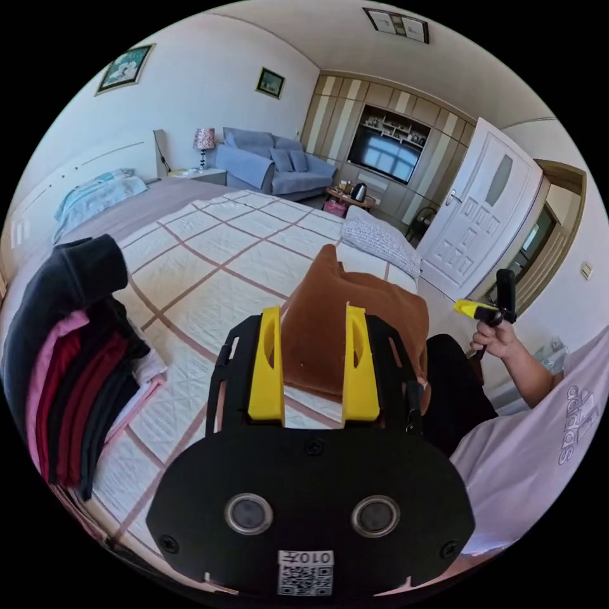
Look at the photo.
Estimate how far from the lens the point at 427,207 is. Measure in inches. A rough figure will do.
89 in
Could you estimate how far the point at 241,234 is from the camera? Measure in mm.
510 mm
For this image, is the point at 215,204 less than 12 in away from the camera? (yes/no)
no
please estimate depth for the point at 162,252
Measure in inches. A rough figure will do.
15 in
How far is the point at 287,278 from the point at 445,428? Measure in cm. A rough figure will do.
55 cm
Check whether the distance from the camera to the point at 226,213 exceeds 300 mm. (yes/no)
yes
